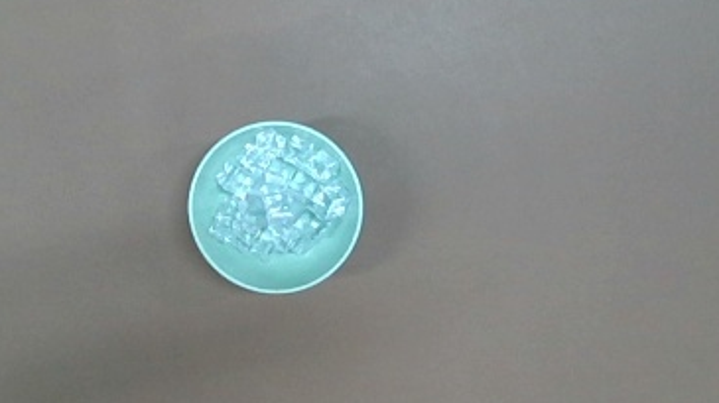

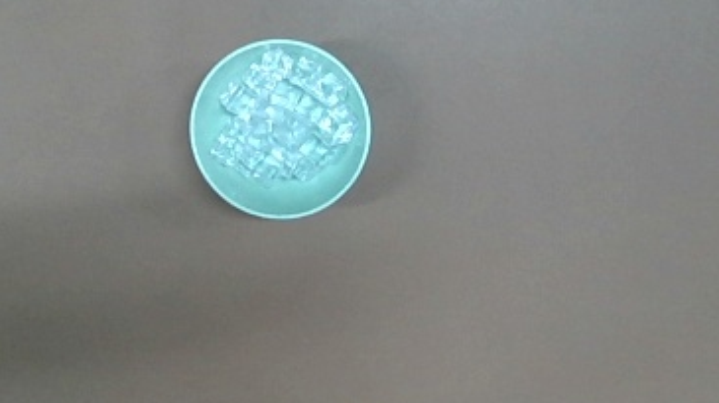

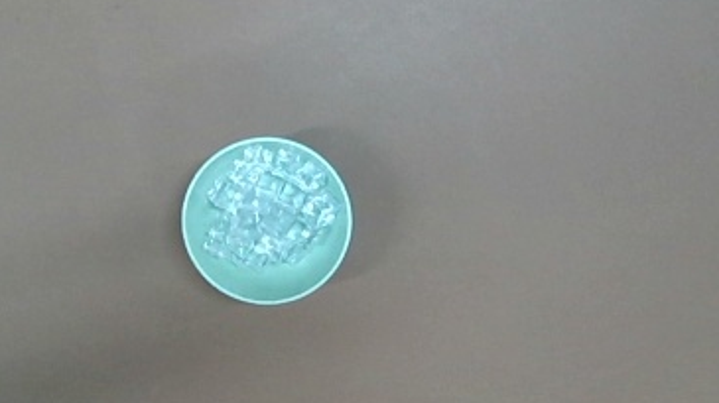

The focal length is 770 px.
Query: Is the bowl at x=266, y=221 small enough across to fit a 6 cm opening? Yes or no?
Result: no
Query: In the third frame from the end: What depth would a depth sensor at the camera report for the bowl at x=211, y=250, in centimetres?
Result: 60.4 cm
